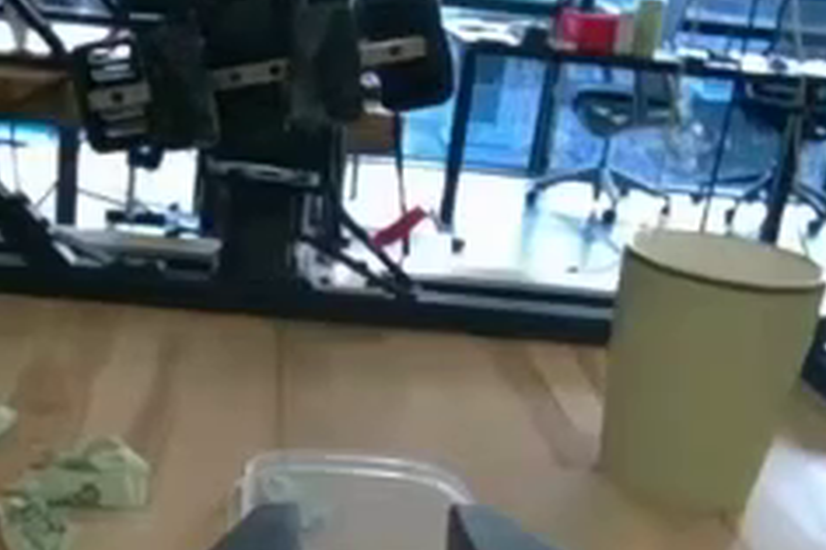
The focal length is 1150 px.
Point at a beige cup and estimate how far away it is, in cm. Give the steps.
Position in the image: (722, 292)
Edges: (672, 506), (731, 240)
Span in pixels = √((731 − 672)² + (506 − 240)²) = 272 px
Actual span ≈ 13.4 cm
Depth = focal length × actual span / span in pixels = 1150 × 13.4 / 272 = 56.7 cm
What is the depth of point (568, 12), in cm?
414.1
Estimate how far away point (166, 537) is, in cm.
47.6
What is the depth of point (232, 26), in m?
0.569
